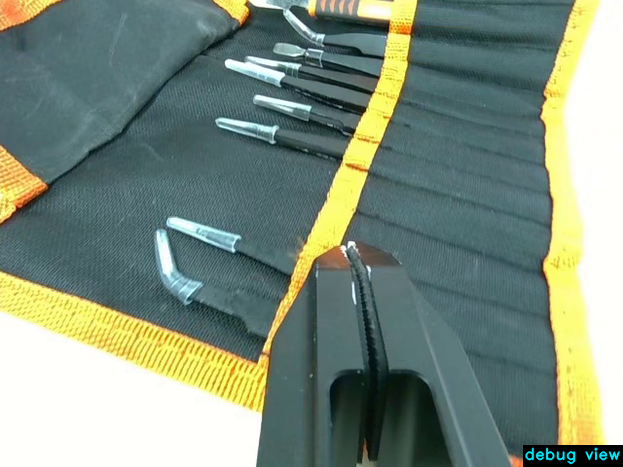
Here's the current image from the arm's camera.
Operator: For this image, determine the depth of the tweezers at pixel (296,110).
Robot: The tweezers at pixel (296,110) is at a depth of 5.6 inches.
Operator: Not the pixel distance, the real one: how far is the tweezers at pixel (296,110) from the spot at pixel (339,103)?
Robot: A straight line from the tweezers at pixel (296,110) to the spot at pixel (339,103) would be 0.7 inches long.
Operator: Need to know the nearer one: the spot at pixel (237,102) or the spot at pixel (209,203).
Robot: Of the spot at pixel (237,102) and the spot at pixel (209,203), nearest the camera position is the spot at pixel (209,203).
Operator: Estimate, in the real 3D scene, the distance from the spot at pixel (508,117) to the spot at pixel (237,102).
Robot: As the crow flies, the spot at pixel (508,117) to the spot at pixel (237,102) is 4.2 inches.
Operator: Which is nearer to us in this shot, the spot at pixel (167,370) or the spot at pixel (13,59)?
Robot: Of the spot at pixel (167,370) and the spot at pixel (13,59), the camera is closer to the spot at pixel (167,370).
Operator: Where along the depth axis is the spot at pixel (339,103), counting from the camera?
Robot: The spot at pixel (339,103) lies at roughly 5.8 inches from the camera.
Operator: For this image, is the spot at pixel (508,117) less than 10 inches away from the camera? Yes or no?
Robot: yes
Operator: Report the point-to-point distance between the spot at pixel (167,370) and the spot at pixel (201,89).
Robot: Measured in 3D, the distance from the spot at pixel (167,370) to the spot at pixel (201,89) is 4.2 inches.
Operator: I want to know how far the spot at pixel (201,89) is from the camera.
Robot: The spot at pixel (201,89) lies at roughly 5.9 inches from the camera.
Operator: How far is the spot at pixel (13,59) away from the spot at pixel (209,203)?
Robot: The estimated distance from the spot at pixel (209,203) to the spot at pixel (13,59) is 4.3 inches.
